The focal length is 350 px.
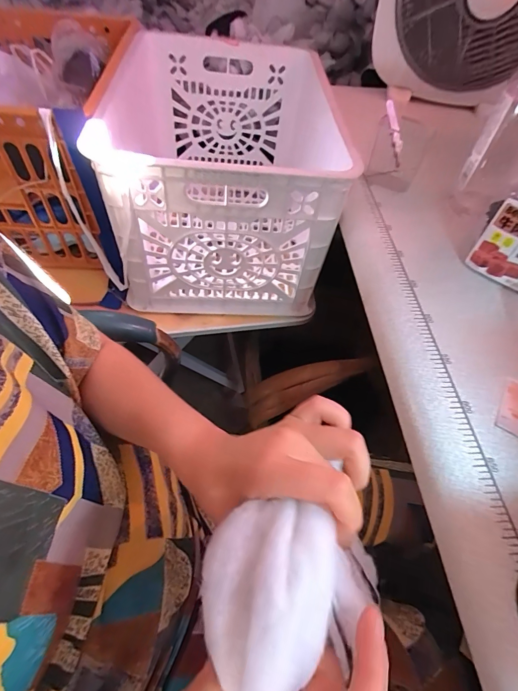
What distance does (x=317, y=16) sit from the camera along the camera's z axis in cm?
84.5

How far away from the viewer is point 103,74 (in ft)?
1.928

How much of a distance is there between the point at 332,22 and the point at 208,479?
41.46 inches

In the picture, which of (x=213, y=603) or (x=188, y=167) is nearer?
(x=213, y=603)

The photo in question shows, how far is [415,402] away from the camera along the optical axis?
325mm

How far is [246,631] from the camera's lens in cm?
15.9

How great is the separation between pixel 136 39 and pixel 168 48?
57 mm

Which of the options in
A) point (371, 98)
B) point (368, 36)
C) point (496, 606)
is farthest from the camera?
point (368, 36)

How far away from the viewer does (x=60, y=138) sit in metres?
0.466

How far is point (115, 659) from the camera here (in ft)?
0.889

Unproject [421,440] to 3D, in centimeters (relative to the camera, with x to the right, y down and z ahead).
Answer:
(14.2, 8.3, 31.1)

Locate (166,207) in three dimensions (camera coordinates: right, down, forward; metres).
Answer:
(-0.120, -0.179, 0.459)

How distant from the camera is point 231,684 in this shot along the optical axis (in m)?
0.158

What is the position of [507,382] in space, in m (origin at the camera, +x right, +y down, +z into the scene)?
(0.231, 0.034, 0.329)

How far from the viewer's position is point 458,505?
0.271 metres

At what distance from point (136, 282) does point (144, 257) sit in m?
0.064

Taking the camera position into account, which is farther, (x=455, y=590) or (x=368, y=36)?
(x=368, y=36)

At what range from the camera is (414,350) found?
1.144ft

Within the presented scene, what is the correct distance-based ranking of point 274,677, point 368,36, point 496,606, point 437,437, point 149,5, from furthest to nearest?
1. point 149,5
2. point 368,36
3. point 437,437
4. point 496,606
5. point 274,677

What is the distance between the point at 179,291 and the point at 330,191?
11.40 inches

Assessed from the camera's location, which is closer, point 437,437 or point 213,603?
point 213,603

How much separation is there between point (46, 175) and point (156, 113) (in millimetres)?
353

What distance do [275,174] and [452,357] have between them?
284 mm
